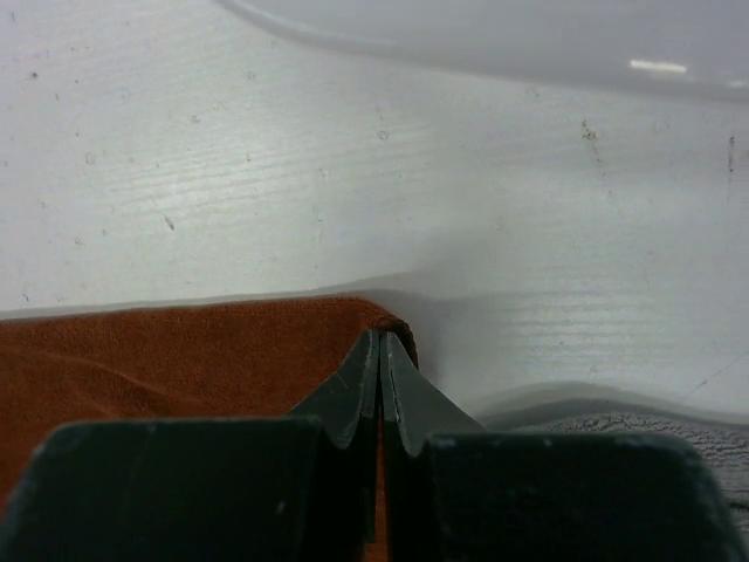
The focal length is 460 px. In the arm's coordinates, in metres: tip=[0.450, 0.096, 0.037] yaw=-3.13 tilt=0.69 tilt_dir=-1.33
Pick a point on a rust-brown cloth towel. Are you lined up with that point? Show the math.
Rust-brown cloth towel: at (248, 357)
Where the gripper would land if it went straight down: (391, 324)
Error right in the picture ~ -0.056 m
Error up in the picture ~ -0.016 m
Picture right, in the arm's axes = (cos(yaw), sin(yaw)) = (cos(-3.13), sin(-3.13)) = (-1.000, -0.012)
Picture up, in the arm's axes = (-sin(yaw), cos(yaw)) = (0.012, -1.000)
Move = error right * picture right + error up * picture up = -0.056 * (-1.000, -0.012) + (-0.016) * (0.012, -1.000) = (0.056, 0.017) m
Target = tip + move = (0.450, 0.096) + (0.056, 0.017) = (0.506, 0.113) m
Distance to move = sqrt(0.056**2 + 0.017**2) = 0.059 m
Lined up (within 0.02 m)? 0.059 >= 0.02, so no
